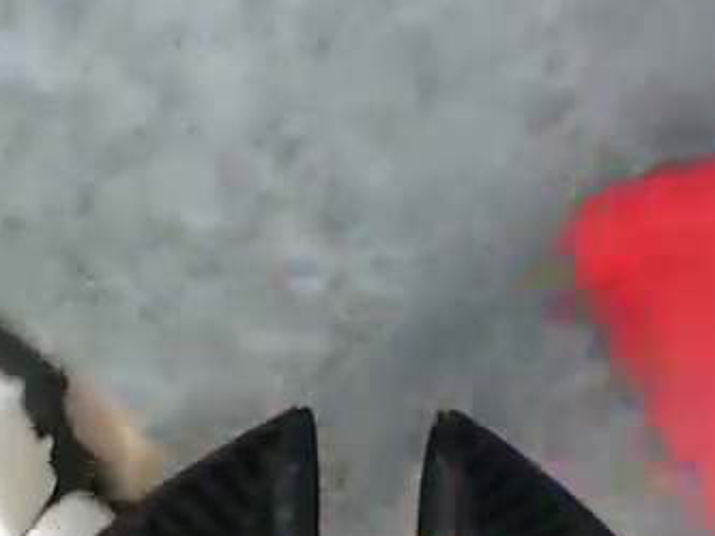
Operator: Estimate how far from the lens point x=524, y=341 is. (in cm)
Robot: 11.5 cm
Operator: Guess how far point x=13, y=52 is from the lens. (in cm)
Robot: 11.5 cm
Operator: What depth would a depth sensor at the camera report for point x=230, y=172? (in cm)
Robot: 11.5 cm
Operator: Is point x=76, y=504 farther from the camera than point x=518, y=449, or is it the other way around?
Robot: Point x=76, y=504
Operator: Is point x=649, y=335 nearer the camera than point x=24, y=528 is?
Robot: Yes
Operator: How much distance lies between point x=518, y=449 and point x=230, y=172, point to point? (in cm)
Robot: 5.2 cm
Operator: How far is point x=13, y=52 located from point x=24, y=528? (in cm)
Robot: 9.4 cm
